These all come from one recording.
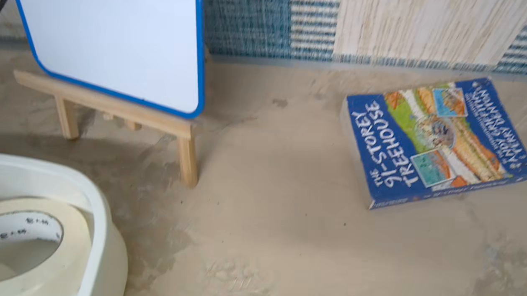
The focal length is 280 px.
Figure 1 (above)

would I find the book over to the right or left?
right
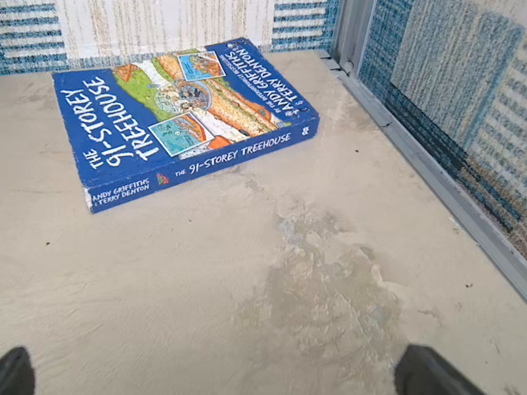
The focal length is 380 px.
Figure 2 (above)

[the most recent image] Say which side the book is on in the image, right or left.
left
